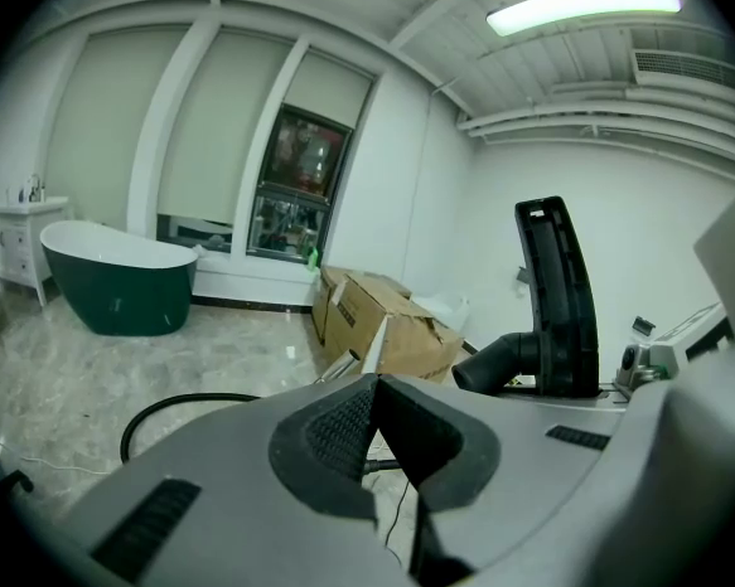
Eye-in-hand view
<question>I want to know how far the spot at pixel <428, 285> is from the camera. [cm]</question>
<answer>238.0 centimeters</answer>
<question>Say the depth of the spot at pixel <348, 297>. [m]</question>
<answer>1.079 meters</answer>
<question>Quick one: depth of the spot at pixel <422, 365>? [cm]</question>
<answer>107.3 centimeters</answer>
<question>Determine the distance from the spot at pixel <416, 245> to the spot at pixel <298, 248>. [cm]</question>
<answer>131.1 centimeters</answer>
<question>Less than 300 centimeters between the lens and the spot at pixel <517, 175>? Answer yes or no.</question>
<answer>yes</answer>
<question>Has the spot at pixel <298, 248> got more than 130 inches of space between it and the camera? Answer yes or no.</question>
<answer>no</answer>
